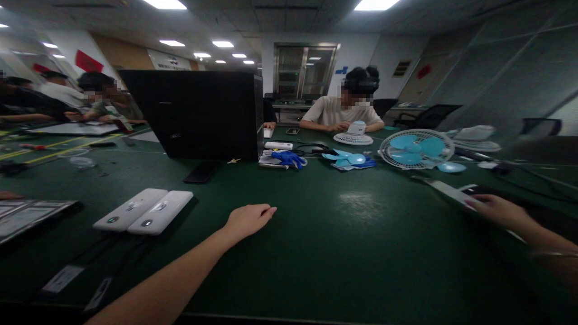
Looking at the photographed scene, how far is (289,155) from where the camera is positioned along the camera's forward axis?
61.0 cm

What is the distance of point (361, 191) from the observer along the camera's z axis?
511 millimetres

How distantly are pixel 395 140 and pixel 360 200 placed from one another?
43.3 cm

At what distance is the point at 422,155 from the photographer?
668 mm

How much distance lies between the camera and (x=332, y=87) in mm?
5117

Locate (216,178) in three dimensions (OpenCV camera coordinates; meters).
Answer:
(-0.261, 0.076, 0.499)

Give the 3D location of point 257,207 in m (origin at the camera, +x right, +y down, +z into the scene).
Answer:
(-0.076, 0.142, 0.338)

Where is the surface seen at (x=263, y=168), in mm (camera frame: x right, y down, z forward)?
(-105, 33, 580)

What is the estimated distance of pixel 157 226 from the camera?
0.949ft

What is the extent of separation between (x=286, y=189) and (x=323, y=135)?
28.37 inches

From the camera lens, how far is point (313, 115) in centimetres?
122.0

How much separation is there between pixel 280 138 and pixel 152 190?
71.1 centimetres

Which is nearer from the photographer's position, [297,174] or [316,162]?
[297,174]

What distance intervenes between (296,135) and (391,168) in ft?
1.879

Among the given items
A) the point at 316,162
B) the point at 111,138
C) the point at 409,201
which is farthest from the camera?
the point at 111,138

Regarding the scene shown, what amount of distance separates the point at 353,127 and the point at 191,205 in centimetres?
94.0

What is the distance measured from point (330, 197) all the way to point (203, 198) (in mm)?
388

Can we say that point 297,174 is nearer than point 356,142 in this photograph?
Yes

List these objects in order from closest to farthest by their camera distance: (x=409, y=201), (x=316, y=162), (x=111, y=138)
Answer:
(x=409, y=201)
(x=316, y=162)
(x=111, y=138)

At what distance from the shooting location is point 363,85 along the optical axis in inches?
36.78

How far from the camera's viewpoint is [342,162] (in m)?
0.654

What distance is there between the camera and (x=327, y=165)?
0.639 meters

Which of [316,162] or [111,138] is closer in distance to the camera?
[316,162]
